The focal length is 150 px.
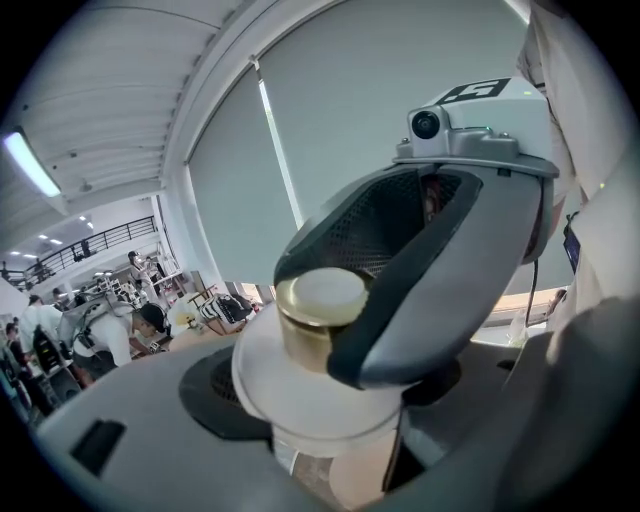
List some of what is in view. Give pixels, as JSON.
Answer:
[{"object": "container", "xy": [300, 385]}, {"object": "gold cap", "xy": [320, 301]}]

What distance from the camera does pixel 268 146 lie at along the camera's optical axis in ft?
2.77

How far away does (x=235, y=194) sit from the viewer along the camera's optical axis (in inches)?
46.28

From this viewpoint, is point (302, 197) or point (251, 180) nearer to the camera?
point (302, 197)

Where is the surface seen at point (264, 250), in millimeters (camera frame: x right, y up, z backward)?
(-466, 33, -1193)

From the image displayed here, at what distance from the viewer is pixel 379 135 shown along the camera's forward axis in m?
0.56

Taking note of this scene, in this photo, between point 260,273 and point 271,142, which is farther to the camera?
point 260,273

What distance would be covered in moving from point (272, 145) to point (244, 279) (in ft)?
4.40

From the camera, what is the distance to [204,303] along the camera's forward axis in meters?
1.21

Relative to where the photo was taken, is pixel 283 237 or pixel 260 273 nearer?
pixel 283 237

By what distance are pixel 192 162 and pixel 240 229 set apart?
1.47m

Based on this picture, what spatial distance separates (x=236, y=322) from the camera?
125.3 cm

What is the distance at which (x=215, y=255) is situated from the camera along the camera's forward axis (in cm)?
183.4

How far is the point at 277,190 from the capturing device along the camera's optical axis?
36.54 inches

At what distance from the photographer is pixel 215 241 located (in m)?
1.69

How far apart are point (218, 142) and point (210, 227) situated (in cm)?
101.9

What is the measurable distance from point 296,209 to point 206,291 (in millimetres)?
1807

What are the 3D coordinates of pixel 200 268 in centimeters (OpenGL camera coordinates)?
(-175.3, -20.3, -184.7)
